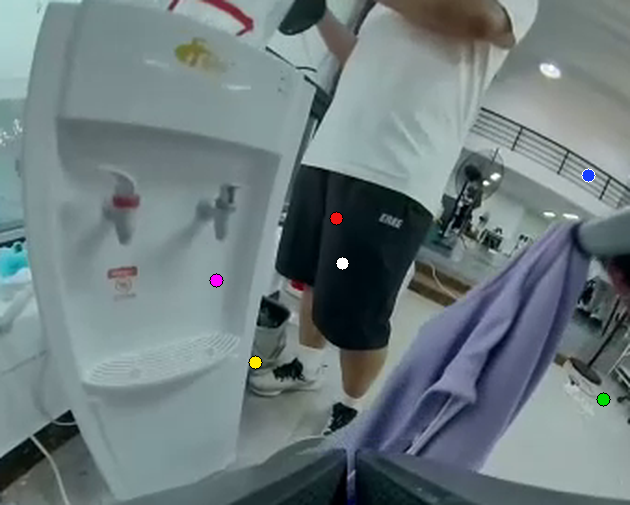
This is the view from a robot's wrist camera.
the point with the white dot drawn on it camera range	58.1 cm
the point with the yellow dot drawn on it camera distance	90.8 cm
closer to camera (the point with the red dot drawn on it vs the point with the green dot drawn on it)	the point with the red dot drawn on it
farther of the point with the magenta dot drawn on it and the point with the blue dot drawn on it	the point with the blue dot drawn on it
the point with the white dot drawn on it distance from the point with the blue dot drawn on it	736.4 cm
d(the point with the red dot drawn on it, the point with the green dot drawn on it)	286.2 cm
